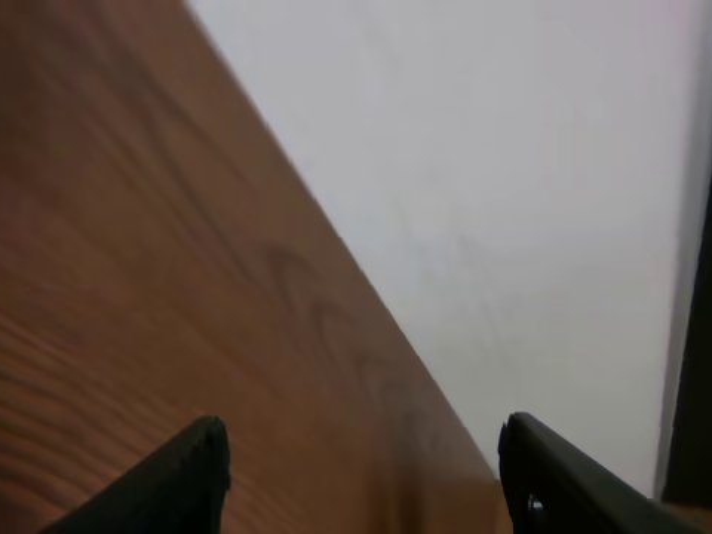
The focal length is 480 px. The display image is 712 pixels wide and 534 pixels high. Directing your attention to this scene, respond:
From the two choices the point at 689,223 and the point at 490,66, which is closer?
the point at 490,66

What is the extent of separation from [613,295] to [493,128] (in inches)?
10.89

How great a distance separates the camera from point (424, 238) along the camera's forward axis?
1.804 ft

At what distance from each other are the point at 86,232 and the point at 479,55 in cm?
30.8

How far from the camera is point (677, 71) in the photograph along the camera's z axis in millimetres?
346

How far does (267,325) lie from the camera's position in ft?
1.499

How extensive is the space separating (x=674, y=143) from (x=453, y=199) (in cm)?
19.7

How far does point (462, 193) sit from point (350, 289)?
0.193 meters

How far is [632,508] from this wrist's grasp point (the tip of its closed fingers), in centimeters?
5.0

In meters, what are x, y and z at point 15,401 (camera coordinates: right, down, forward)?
(-0.184, 0.073, 0.262)

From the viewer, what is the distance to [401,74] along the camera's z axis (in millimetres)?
398

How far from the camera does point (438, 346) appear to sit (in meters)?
0.740

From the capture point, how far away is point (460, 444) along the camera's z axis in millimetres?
981

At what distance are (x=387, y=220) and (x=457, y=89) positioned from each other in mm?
179

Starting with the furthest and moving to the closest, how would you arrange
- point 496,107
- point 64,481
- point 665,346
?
point 665,346 > point 496,107 > point 64,481

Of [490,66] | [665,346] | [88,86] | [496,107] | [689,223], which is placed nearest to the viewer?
[88,86]

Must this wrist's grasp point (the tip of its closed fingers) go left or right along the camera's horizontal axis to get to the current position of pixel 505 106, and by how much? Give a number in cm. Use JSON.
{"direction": "right", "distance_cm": 12.3}

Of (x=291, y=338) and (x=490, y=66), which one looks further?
(x=291, y=338)

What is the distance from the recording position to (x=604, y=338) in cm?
62.9

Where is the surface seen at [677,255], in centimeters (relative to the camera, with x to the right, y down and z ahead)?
(33.2, -1.1, 48.7)

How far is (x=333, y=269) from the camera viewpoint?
1.868 ft

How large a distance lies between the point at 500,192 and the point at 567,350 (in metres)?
0.317

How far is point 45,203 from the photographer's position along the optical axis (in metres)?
0.283

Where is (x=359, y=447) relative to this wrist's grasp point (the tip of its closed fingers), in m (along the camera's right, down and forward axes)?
(0.004, 0.191, 0.505)

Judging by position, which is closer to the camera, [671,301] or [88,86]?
[88,86]

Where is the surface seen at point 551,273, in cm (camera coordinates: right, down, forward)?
(22.5, 0.8, 54.9)

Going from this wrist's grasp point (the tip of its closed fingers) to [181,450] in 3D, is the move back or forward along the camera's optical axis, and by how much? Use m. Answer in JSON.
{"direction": "back", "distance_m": 0.019}
